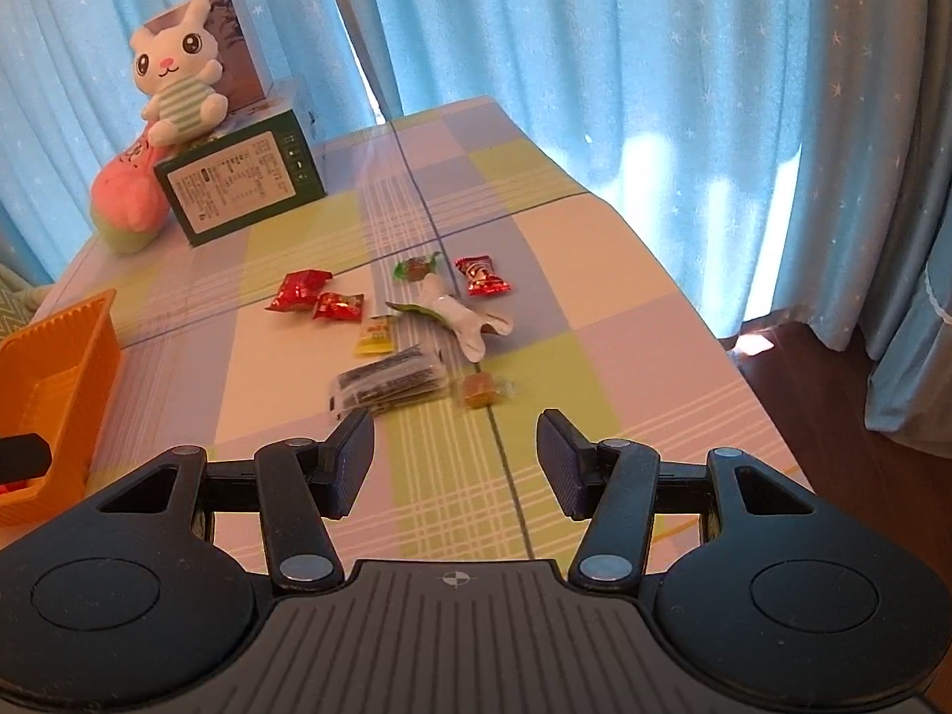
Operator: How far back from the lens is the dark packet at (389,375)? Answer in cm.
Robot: 36.2 cm
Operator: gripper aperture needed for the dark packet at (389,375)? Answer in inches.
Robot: 1.3 in
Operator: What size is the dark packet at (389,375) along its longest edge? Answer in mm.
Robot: 87 mm
